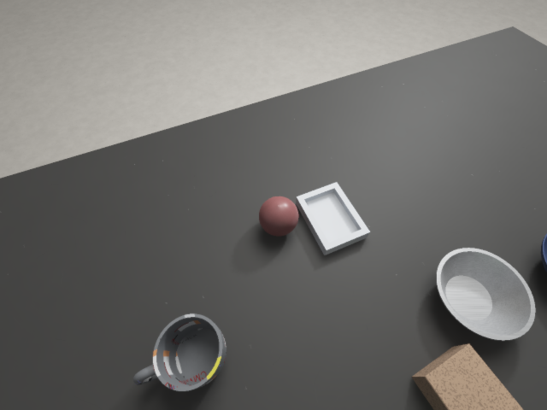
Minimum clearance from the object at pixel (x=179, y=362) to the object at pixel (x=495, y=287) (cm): 26 cm
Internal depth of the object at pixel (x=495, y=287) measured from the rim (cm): 3 cm
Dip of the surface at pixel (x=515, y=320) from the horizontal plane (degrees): 59 deg
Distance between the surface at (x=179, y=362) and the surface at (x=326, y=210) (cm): 28 cm
